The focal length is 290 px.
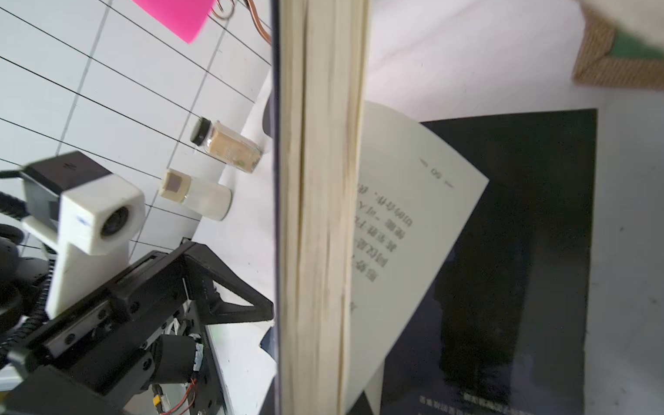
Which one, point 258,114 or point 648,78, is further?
point 258,114

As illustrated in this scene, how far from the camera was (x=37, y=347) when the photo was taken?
0.460 feet

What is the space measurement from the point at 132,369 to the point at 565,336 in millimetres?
256

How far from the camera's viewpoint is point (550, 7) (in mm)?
227

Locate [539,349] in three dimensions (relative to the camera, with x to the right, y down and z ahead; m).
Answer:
(0.113, 0.072, 0.163)

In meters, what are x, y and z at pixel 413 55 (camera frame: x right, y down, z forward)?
(0.082, -0.145, 0.313)

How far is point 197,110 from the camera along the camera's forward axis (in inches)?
23.38

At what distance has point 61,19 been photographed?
1.456ft

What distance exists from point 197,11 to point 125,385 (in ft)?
0.94

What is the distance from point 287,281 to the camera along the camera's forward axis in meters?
0.05

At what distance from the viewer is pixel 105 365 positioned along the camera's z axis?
0.17 m

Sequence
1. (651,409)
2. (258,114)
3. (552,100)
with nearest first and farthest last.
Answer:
1. (651,409)
2. (552,100)
3. (258,114)

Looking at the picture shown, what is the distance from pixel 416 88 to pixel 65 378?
0.32 metres

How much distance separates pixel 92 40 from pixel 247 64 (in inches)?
10.35

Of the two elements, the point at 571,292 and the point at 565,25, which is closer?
the point at 571,292

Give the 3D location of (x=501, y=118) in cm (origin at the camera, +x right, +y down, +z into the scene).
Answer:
(12.0, -5.9, 21.8)

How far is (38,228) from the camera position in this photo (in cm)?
13.8

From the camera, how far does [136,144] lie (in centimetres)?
55.5

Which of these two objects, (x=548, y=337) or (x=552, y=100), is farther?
(x=552, y=100)

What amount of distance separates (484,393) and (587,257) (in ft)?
0.29

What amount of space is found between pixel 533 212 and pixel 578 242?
0.03m

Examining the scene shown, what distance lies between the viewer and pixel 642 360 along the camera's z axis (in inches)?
5.52

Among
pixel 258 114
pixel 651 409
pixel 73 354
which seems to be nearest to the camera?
pixel 651 409
